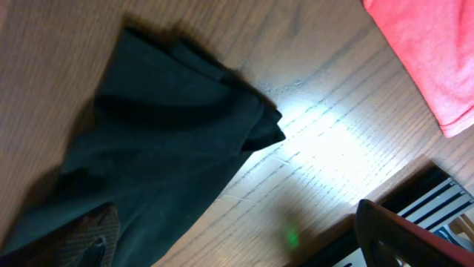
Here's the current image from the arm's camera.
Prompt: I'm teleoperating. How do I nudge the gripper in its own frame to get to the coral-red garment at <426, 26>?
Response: right: 5.8 inches; up: 2.7 inches; forward: 5.1 inches

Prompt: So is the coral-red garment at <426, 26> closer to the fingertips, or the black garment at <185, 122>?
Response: black garment

